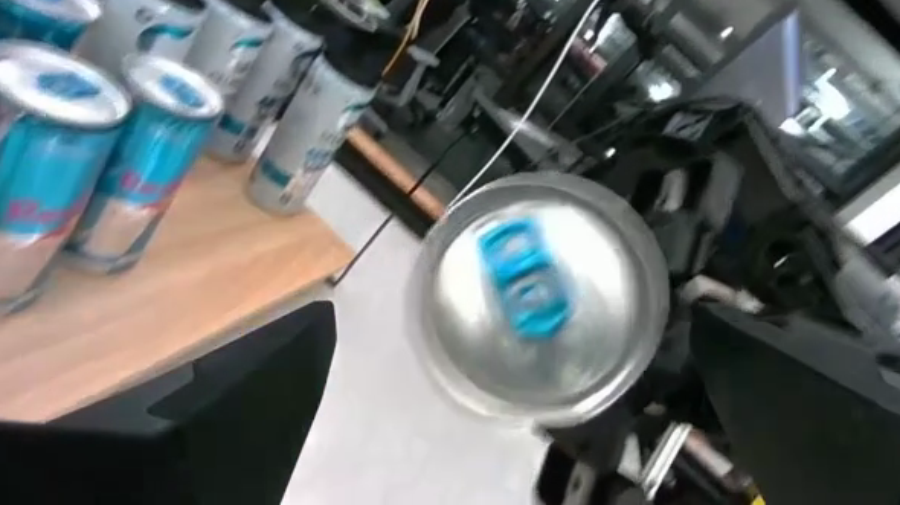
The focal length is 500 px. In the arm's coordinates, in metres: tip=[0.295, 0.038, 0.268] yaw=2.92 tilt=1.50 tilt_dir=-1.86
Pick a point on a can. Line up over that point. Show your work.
Can: pixel (177, 109)
Going straight down, the gripper lands at: (510, 321)
Error right in the picture ~ -0.133 m
Error up in the picture ~ 0.170 m
Picture right, in the arm's axes = (cos(yaw), sin(yaw)) = (cos(2.92), sin(2.92)) = (-0.976, 0.220)
Picture up, in the arm's axes = (-sin(yaw), cos(yaw)) = (-0.220, -0.976)
Move = error right * picture right + error up * picture up = -0.133 * (-0.976, 0.220) + 0.170 * (-0.220, -0.976) = (0.092, -0.195) m
New position = tip + move = (0.295, 0.038) + (0.092, -0.195) = (0.387, -0.157) m
Distance to move = sqrt(0.092**2 + (-0.195)**2) = 0.216 m
Already lined up (within 0.02 m)? 0.216 >= 0.02, so no
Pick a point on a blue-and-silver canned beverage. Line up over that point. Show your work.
Blue-and-silver canned beverage: pixel (293, 48)
Going straight down, the gripper lands at: (510, 321)
Error right in the picture ~ -0.140 m
Error up in the picture ~ 0.363 m
Picture right, in the arm's axes = (cos(yaw), sin(yaw)) = (cos(2.92), sin(2.92)) = (-0.976, 0.220)
Picture up, in the arm's axes = (-sin(yaw), cos(yaw)) = (-0.220, -0.976)
Move = error right * picture right + error up * picture up = -0.140 * (-0.976, 0.220) + 0.363 * (-0.220, -0.976) = (0.057, -0.385) m
New position = tip + move = (0.295, 0.038) + (0.057, -0.385) = (0.352, -0.347) m
Distance to move = sqrt(0.057**2 + (-0.385)**2) = 0.389 m
Already lined up (within 0.02 m)? 0.389 >= 0.02, so no
